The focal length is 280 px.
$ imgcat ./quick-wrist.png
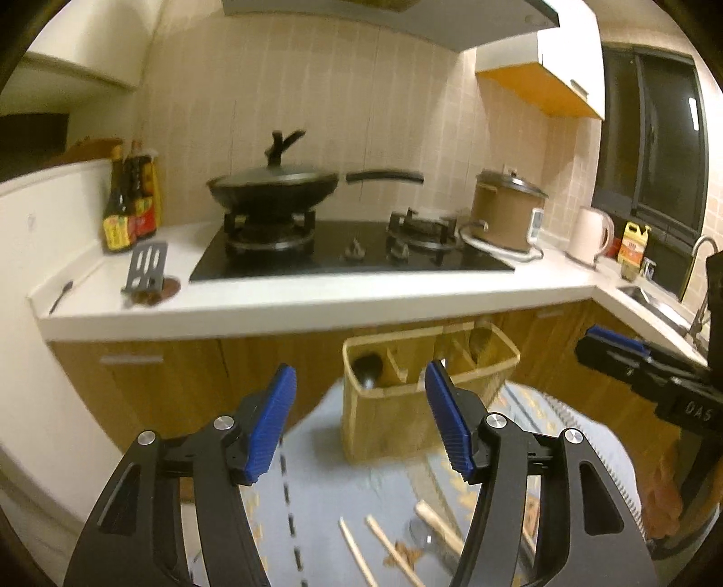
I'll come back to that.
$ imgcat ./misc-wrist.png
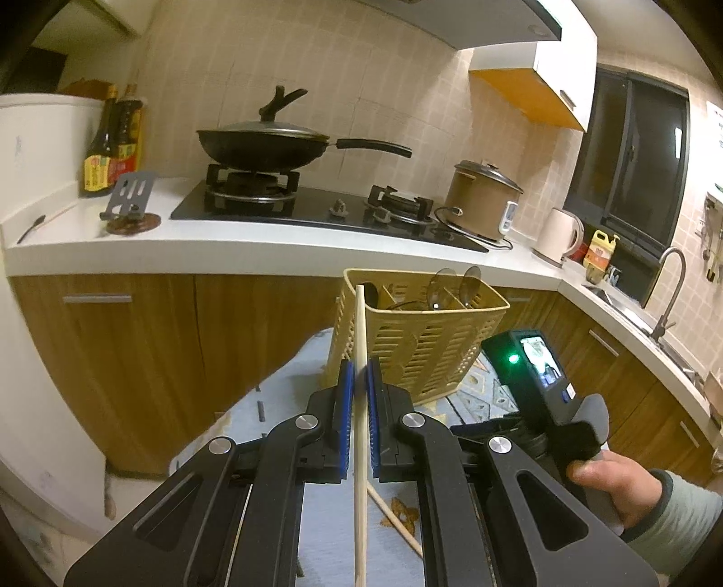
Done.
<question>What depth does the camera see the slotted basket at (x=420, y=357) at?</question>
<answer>~26.5 centimetres</answer>
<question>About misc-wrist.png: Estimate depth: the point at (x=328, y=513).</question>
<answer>~18.6 centimetres</answer>
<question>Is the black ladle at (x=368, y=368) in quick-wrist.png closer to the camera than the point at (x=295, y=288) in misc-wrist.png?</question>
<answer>yes</answer>
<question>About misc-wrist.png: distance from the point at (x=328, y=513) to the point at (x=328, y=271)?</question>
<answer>~32.1 centimetres</answer>
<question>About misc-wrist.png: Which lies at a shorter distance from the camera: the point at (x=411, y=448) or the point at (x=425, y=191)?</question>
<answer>the point at (x=411, y=448)</answer>
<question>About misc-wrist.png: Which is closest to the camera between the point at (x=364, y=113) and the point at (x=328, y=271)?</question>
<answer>the point at (x=328, y=271)</answer>
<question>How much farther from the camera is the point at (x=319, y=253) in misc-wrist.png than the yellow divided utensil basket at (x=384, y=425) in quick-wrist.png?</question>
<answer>14.6 centimetres</answer>
